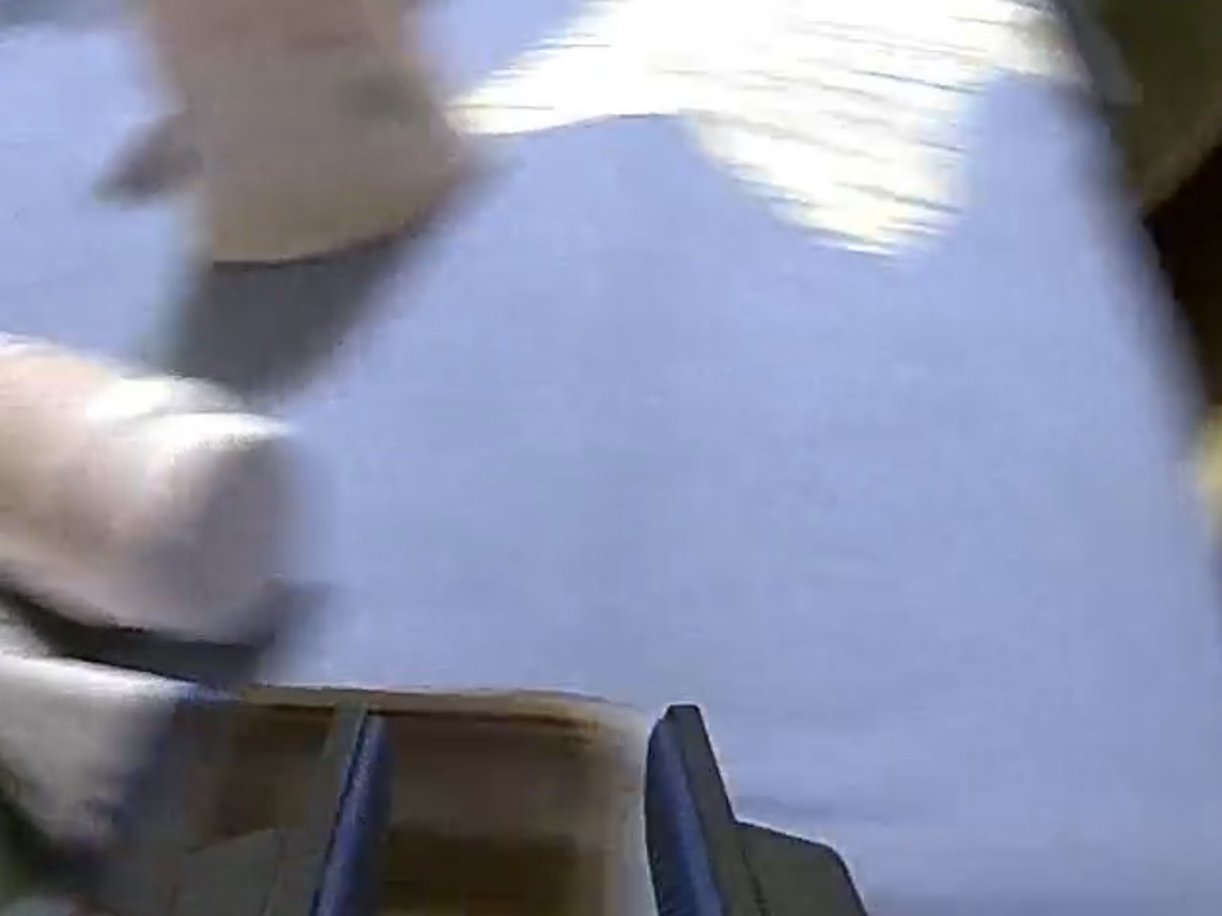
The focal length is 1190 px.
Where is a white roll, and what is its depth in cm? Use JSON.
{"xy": [130, 500], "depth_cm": 18.9}
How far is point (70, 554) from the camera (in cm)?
19.3
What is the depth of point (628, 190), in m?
0.29
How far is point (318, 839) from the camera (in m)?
0.10
